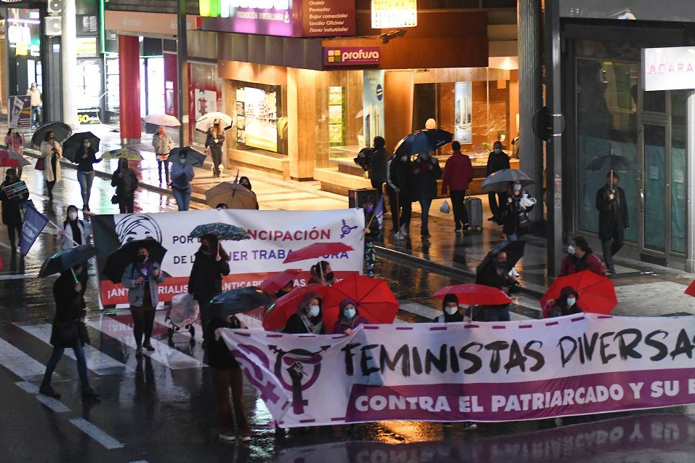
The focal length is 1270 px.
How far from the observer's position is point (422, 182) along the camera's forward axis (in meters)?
24.3

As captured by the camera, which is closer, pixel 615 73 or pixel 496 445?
pixel 496 445

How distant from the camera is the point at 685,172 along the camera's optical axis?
20.9 meters

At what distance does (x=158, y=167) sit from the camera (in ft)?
118

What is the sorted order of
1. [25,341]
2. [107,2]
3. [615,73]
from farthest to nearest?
[107,2] > [615,73] > [25,341]

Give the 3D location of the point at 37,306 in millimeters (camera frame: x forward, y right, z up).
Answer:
(18925, -4605, -1112)

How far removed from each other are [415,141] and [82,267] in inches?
431

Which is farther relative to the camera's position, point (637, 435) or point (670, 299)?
point (670, 299)

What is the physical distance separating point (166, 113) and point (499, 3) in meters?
19.7

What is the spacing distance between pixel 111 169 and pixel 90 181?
8444mm

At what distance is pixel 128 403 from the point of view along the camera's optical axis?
1374 cm

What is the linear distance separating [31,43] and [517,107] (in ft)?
95.7

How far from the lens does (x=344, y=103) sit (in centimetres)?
3209

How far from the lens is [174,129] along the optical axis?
45588 millimetres

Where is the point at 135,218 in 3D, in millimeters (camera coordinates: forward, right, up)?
(18528, -3082, 190)

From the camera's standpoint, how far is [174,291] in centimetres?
1887

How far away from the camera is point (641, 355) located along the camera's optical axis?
12816mm

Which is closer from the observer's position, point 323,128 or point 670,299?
point 670,299

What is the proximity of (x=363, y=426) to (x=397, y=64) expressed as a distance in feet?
60.1

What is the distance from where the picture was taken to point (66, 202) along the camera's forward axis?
29.9 metres

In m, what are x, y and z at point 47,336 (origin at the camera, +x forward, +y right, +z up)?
(16.94, -3.99, -1.39)

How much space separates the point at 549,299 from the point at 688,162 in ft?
27.0

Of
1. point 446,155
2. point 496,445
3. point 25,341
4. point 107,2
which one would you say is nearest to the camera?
point 496,445
